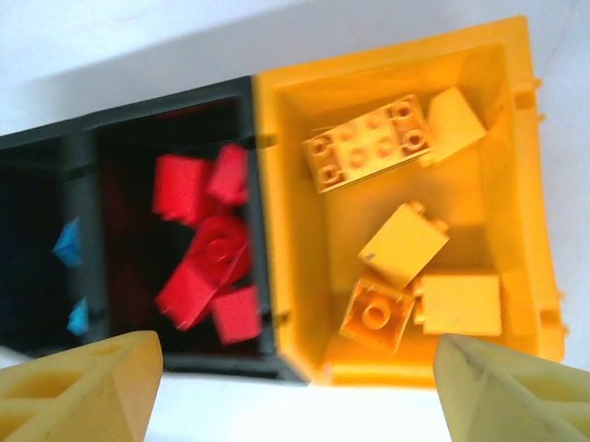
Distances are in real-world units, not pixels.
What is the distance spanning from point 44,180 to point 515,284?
358mm

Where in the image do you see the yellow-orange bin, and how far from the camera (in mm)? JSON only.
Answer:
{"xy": [396, 51], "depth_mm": 161}

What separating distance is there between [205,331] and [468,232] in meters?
0.194

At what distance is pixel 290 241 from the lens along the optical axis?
0.598ft

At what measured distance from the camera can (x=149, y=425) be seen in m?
0.306

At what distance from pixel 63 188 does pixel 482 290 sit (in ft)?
1.129

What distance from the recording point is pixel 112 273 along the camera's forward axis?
0.226 metres

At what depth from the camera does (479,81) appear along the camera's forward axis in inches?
6.86

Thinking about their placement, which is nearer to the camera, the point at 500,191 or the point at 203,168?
the point at 500,191

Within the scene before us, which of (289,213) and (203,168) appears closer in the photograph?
(289,213)

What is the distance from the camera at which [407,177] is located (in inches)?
9.07

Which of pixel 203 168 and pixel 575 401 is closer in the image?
pixel 575 401

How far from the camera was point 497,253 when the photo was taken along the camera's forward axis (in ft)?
0.628

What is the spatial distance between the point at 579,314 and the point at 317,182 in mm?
169

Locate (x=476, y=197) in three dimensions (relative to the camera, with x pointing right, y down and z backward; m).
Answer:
(0.111, -0.014, -0.218)

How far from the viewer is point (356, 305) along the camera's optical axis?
0.206m

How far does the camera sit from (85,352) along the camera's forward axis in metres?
0.078

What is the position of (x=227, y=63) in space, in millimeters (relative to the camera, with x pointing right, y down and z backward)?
(-50, -120, -274)
